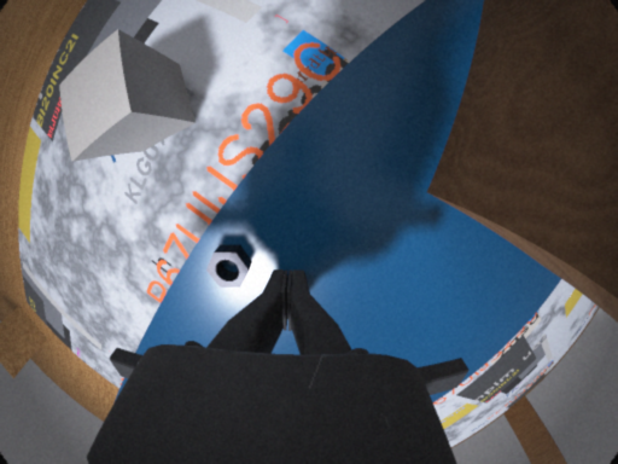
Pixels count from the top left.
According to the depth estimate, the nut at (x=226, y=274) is 96 mm from the camera.
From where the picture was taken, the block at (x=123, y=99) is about 38 mm away.
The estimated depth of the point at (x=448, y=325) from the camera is 119 mm.
